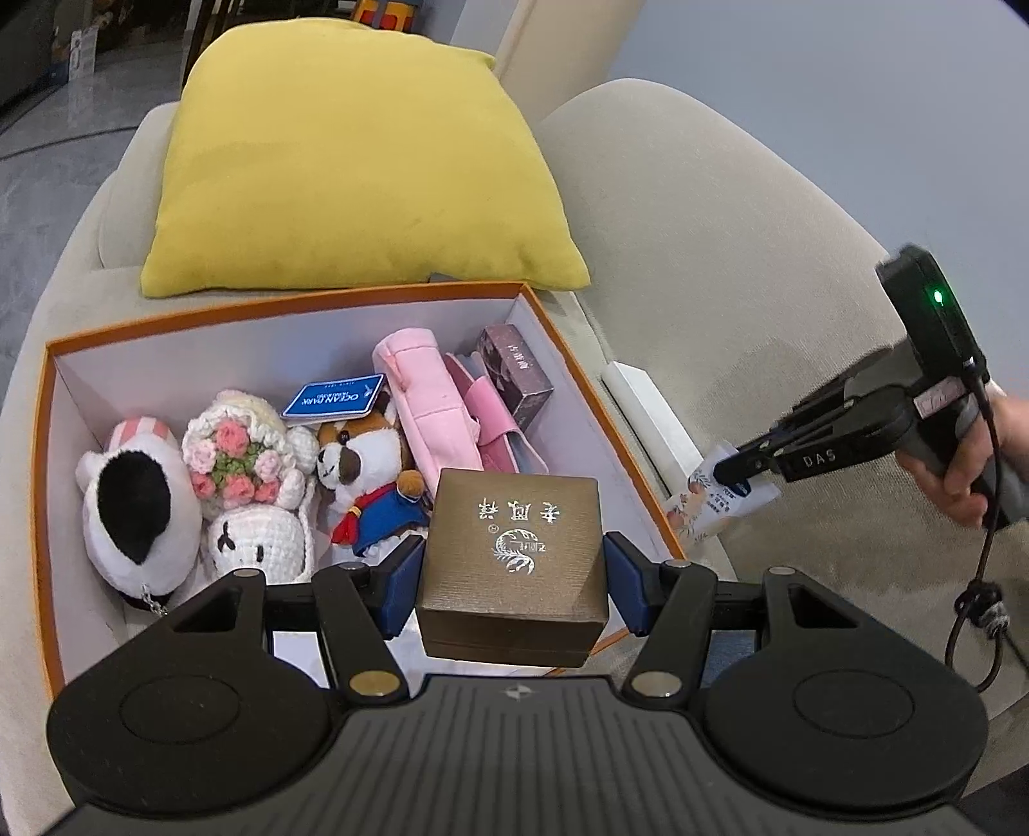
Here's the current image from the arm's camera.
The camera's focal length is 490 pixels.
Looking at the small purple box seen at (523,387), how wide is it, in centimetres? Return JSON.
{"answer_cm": 2.9}
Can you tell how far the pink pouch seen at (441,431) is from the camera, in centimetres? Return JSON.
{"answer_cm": 25.5}
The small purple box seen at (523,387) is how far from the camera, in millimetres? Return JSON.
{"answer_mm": 282}
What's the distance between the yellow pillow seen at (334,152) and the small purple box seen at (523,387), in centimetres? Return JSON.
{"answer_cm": 27.0}
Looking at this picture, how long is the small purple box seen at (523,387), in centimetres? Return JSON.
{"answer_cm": 6.1}
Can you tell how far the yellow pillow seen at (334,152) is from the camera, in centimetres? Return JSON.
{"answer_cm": 34.5}
